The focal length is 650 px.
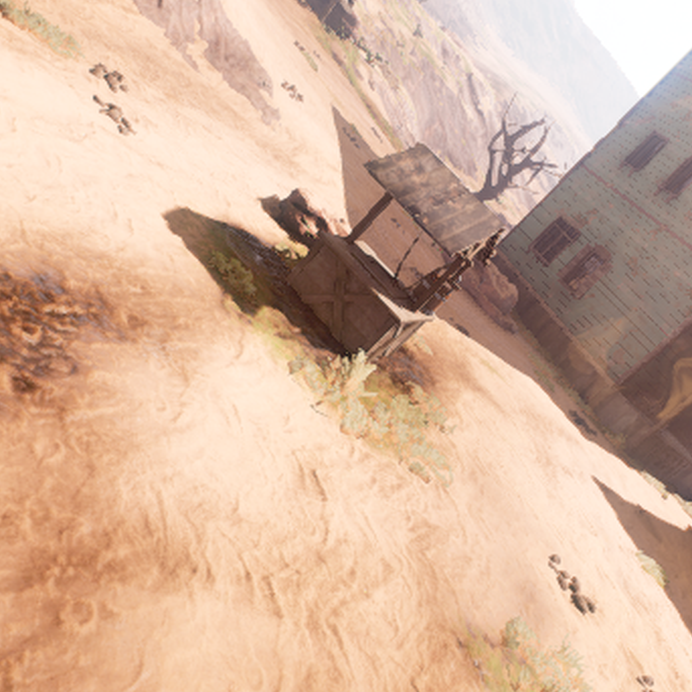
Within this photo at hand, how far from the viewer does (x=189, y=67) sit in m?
13.1

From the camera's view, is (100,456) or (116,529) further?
(100,456)

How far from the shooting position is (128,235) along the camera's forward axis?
6.27m

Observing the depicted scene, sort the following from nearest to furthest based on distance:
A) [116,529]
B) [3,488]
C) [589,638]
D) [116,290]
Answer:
[3,488] → [116,529] → [116,290] → [589,638]

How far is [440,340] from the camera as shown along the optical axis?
466 inches

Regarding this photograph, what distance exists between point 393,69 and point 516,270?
66.0ft

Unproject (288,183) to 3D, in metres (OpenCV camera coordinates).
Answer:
(-1.06, -3.10, 12.32)

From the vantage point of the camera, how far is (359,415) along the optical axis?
21.7ft

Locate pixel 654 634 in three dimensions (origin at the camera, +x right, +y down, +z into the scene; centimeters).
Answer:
(391, 363, 798)

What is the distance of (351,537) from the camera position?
16.5 ft

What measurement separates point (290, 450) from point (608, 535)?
6.56m

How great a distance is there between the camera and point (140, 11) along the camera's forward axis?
12.9 metres

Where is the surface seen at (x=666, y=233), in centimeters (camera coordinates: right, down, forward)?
(936, -328, 1826)

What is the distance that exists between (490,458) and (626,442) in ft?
31.7

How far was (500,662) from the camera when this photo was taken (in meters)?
5.08

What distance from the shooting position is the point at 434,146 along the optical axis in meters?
39.7

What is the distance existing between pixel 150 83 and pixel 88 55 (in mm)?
1330

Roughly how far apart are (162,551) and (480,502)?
14.1ft

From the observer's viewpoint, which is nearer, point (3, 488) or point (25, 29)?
point (3, 488)

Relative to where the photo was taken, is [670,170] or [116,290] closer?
[116,290]

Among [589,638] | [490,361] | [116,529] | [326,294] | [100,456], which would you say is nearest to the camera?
[116,529]

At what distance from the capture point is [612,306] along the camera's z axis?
61.0 feet

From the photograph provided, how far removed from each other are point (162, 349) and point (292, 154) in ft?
30.5
